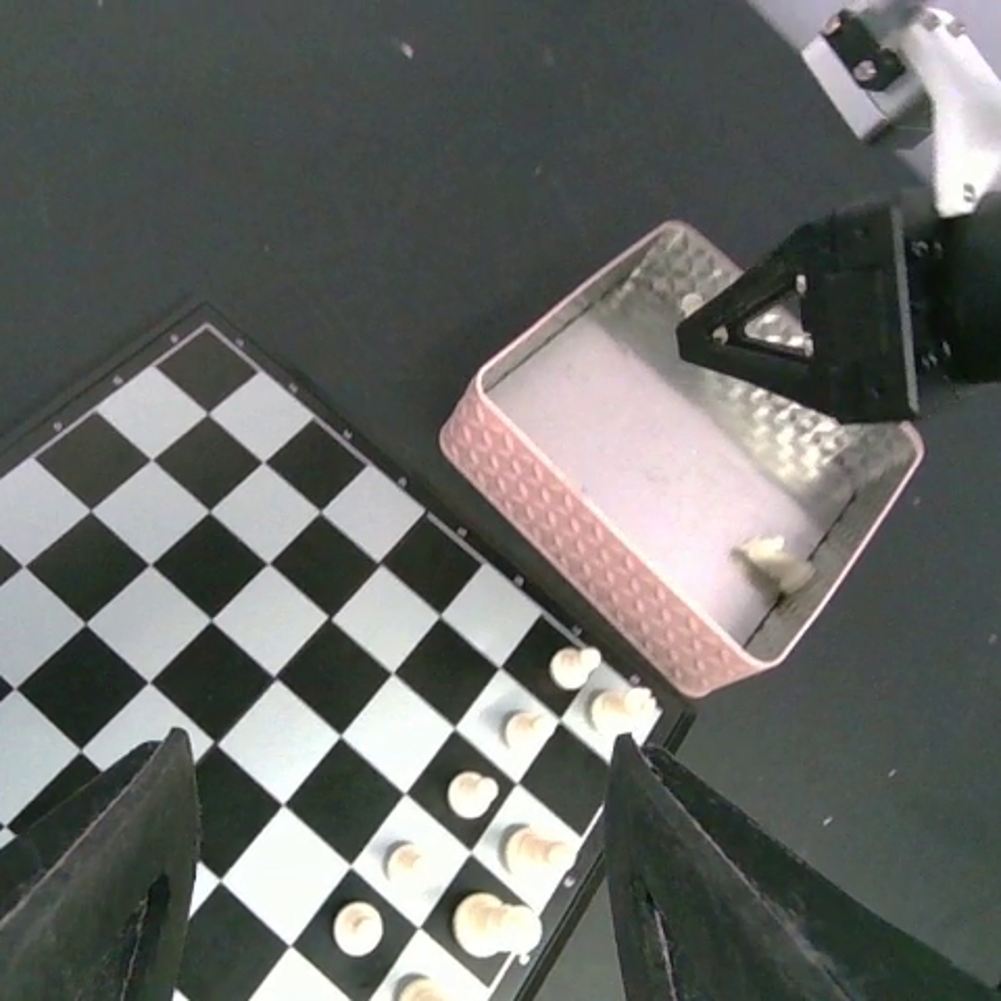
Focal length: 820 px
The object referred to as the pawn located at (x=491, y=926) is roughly 1.2 inches long.
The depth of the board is 12.4 inches.
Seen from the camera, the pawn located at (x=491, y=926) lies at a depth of 10.9 inches.
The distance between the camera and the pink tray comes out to 16.0 inches.
